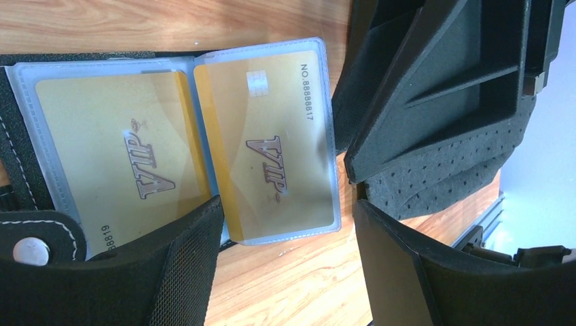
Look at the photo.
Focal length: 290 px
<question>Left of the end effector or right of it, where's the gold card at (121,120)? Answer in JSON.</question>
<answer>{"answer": "left"}</answer>
